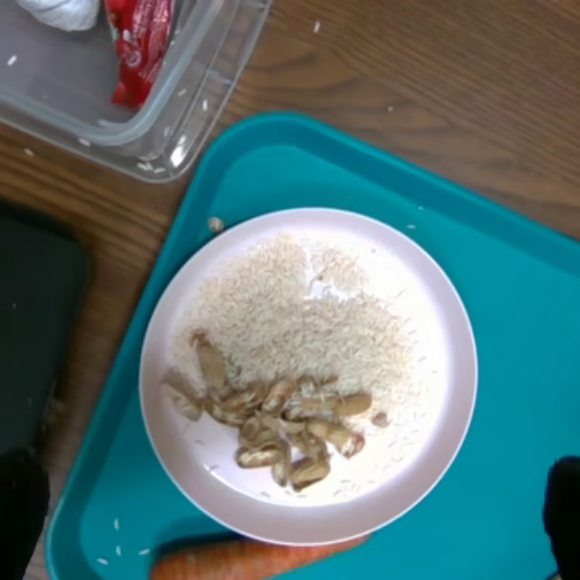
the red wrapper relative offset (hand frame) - 7.6 centimetres to the left / 6.3 centimetres up / 20.0 centimetres forward
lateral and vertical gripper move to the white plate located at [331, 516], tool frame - 1.9 centimetres to the right / 17.5 centimetres down
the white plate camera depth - 30.0 centimetres
